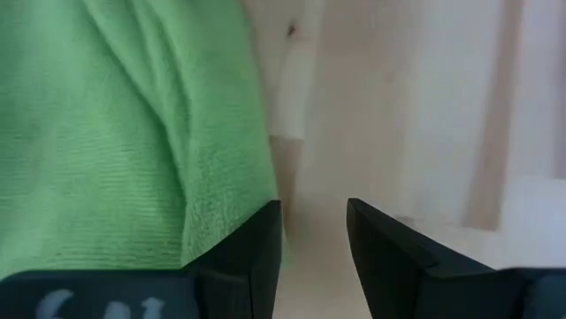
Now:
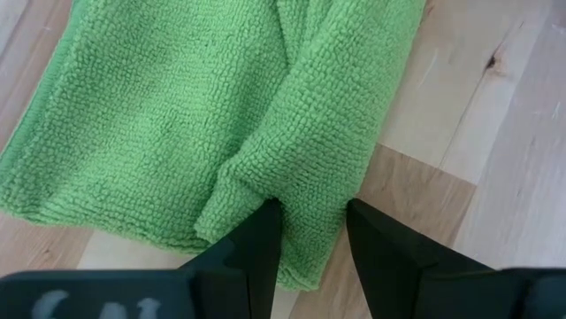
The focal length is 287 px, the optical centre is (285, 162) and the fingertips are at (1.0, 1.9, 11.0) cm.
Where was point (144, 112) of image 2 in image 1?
[41, 185]
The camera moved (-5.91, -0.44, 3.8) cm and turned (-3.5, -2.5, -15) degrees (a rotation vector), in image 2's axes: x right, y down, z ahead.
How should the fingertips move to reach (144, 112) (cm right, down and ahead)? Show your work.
Same point in image 1: (41, 185)
Lens distortion: small
With the camera's turn undone = (41, 185) rotated by (3.5, 2.5, 15) degrees = (65, 107)
Disparity in x = 65 - 144 = -79 px
Pixels from centre = 65 - 285 = -220 px
Depth = (focal length × move right - pixels from centre × move ahead) / disparity = (287 × (-5.91) - (-220) × 3.8) / (-79) = (-1696.17 - (-836)) / (-79) = -860.17 / (-79) = 10.9 cm
Right of the camera = (x - centre x) × depth / focal length = (144 - 285) × 10.9 / 287 = -5.4 cm
Down from the camera = (y - centre y) × depth / focal length = (112 - 162) × 10.9 / 287 = -1.9 cm
Offset = (right, down, depth) - fingertips = (-5.4, -1.9, 10.9) - (1.0, 1.9, 11.0) = (-6.4, -3.8, -0.1) cm
Between the fingers? no
